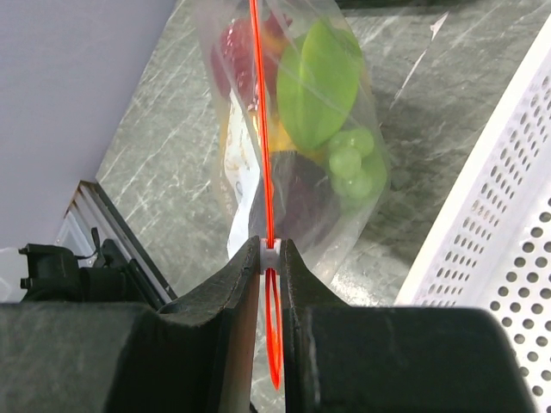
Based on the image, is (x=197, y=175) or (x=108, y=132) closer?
(x=197, y=175)

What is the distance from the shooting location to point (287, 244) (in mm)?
133

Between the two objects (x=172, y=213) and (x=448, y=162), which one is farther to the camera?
(x=172, y=213)

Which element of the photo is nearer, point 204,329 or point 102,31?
point 204,329

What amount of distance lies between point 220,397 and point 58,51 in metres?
0.695

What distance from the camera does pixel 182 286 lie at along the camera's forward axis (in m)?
0.455

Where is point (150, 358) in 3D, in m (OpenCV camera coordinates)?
(-0.015, 0.018, 0.039)

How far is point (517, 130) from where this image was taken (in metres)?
0.201

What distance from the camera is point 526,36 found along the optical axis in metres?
0.267

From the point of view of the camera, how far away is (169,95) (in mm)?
571

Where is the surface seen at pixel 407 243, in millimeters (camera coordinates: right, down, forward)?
(108, 33, 291)

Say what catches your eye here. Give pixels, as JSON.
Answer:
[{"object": "green leaf", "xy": [318, 82]}]

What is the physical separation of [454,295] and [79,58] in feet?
2.244

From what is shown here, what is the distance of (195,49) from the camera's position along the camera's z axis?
1.799ft

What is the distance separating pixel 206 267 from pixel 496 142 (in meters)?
0.349

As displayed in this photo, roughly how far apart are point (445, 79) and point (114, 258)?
0.534 m

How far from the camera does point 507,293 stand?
0.240 metres

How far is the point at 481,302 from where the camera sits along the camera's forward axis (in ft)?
0.807
